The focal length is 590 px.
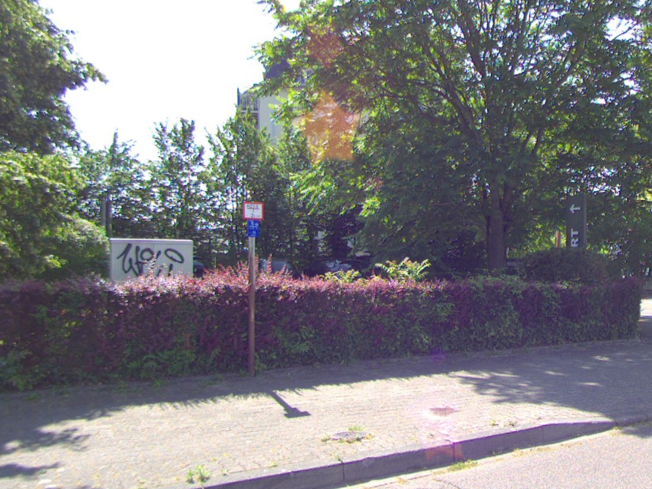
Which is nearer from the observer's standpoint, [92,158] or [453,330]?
[453,330]

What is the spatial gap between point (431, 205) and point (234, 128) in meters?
18.1

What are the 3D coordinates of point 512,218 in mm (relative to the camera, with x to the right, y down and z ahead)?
(4815, -648, 14814)

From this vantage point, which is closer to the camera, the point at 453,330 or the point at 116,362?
the point at 116,362

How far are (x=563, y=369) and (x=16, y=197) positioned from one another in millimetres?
8077

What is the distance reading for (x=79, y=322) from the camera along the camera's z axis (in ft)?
22.0

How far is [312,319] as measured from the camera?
790 centimetres

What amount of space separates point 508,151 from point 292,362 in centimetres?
717

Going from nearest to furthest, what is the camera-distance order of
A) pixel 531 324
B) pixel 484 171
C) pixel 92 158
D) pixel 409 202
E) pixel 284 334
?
pixel 284 334
pixel 531 324
pixel 484 171
pixel 409 202
pixel 92 158

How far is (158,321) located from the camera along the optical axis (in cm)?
705

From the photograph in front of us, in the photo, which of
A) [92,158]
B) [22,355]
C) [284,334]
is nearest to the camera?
[22,355]

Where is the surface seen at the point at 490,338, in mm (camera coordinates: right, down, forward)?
(2649, 1463, 9305)

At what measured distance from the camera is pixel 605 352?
30.0ft

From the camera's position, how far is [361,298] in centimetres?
818

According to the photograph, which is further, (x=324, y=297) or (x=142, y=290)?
(x=324, y=297)

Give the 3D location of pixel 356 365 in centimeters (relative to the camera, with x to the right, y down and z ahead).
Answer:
(43, 157, 801)

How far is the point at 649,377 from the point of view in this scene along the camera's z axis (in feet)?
24.2

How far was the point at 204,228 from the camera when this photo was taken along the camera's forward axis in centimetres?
3025

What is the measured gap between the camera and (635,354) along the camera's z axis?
8.88 m

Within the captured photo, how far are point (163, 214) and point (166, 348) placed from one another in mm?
23402

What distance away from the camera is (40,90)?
8.54 metres

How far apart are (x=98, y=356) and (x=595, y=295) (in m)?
8.22

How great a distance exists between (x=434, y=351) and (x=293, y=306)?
7.66 feet
